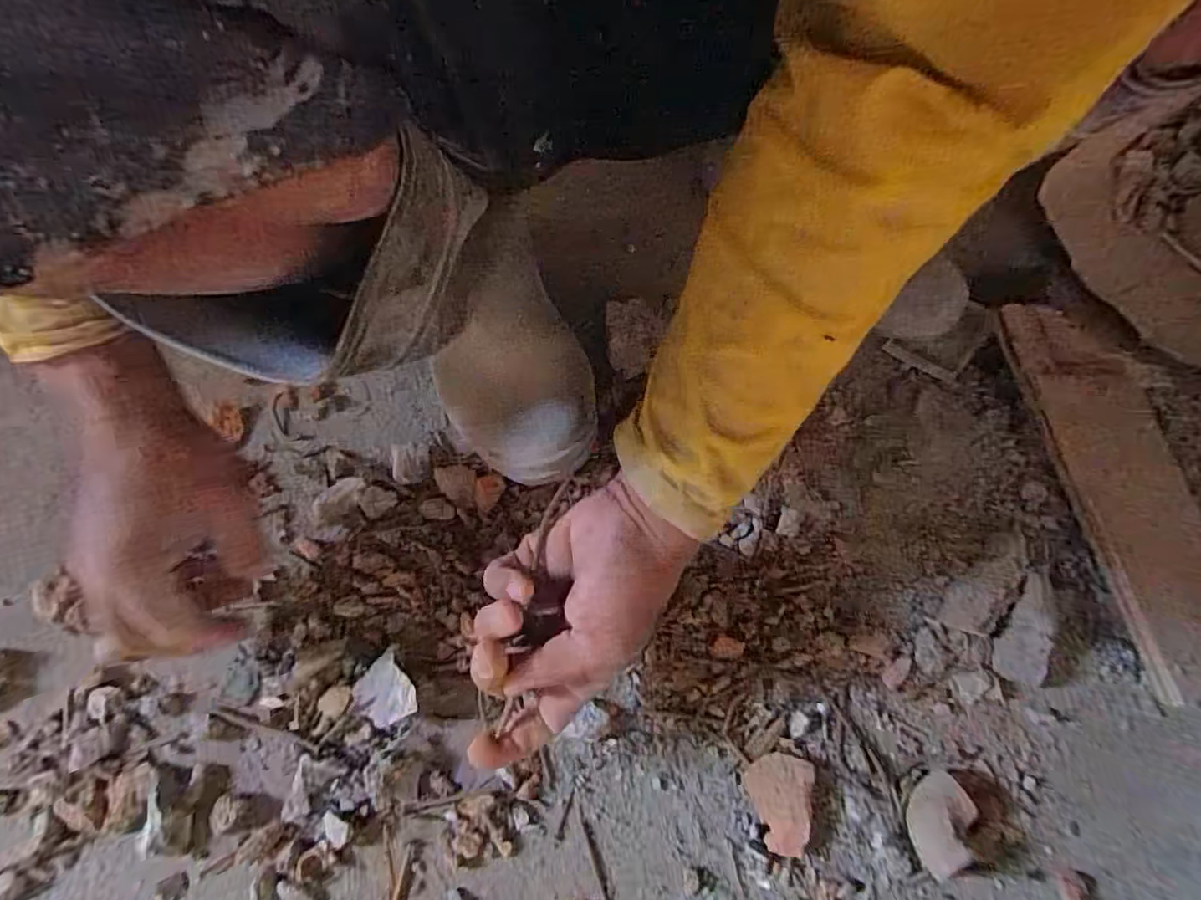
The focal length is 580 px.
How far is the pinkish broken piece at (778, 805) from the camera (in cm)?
33.9
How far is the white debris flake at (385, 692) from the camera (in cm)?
34.5
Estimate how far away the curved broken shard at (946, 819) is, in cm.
32.9
